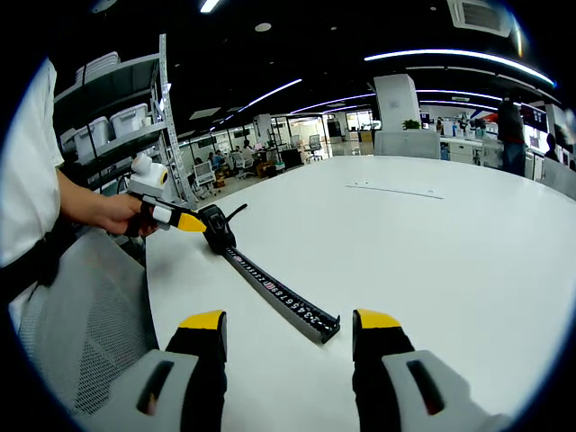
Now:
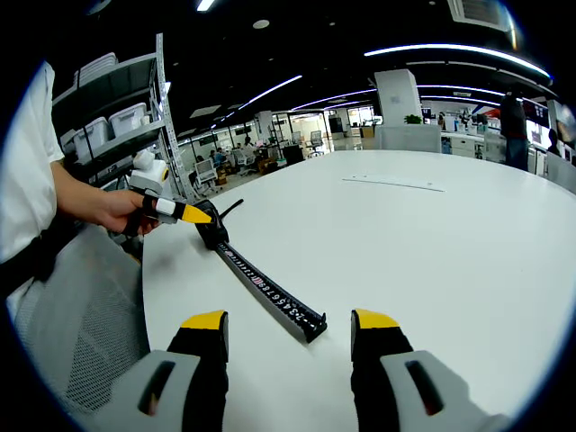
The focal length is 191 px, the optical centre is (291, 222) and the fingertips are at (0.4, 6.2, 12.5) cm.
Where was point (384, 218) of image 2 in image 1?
[387, 224]
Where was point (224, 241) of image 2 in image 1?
[231, 246]
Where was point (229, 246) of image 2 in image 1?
[237, 251]
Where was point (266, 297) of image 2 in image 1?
[280, 301]
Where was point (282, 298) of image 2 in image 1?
[295, 302]
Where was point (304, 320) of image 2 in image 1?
[319, 323]
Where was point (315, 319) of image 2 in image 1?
[329, 322]
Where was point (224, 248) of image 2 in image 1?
[232, 253]
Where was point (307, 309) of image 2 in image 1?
[321, 312]
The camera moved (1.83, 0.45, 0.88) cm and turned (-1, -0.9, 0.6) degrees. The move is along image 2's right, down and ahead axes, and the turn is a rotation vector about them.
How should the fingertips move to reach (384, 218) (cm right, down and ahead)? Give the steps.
In image 1: (387, 224)
Lens distortion: small
Without the rotation = (387, 224) rotated by (1, 0.9, -0.6) degrees = (391, 220)
Shift in x = 391 - 384 = 7 px, too small to triangulate
Estimated depth ≈ 30.1 cm
Right of the camera ≈ 16.2 cm
Down from the camera ≈ -0.7 cm
Offset = (right, down, depth) - fingertips = (16.2, -0.7, 30.1) - (0.4, 6.2, 12.5) = (15.8, -6.9, 17.6) cm
Between the fingers? no
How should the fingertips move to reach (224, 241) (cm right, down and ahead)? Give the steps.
In image 1: (231, 246)
Lens distortion: too large to triangulate
Estimated depth ≈ 33.4 cm
Right of the camera ≈ -12.2 cm
Down from the camera ≈ 3.6 cm
Offset = (right, down, depth) - fingertips = (-12.2, 3.6, 33.4) - (0.4, 6.2, 12.5) = (-12.6, -2.6, 20.9) cm
Between the fingers? no
